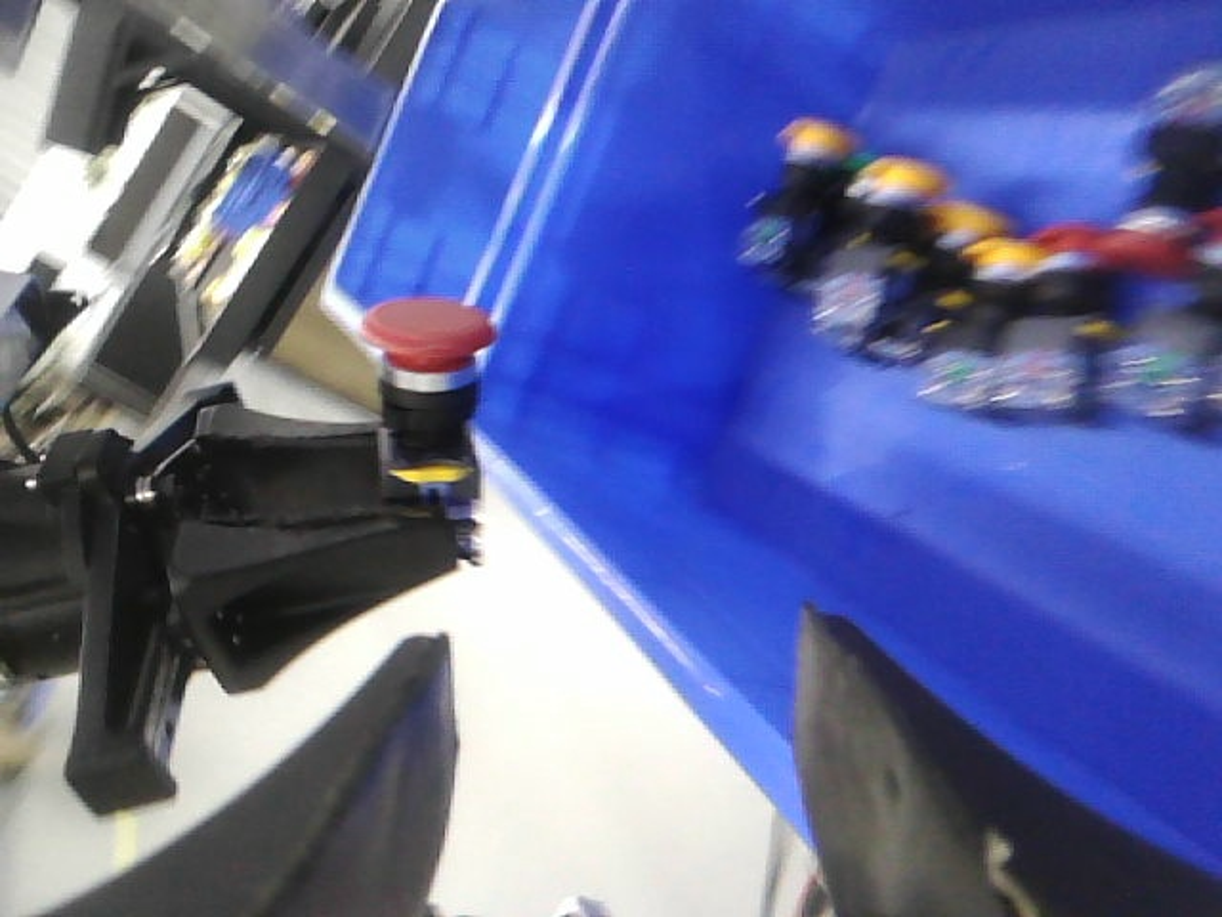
Between the red button at (426, 333) and the blue bin, the one lying at greater depth is the blue bin.
The span of the red button at (426, 333) from edge to edge is 4 centimeters.
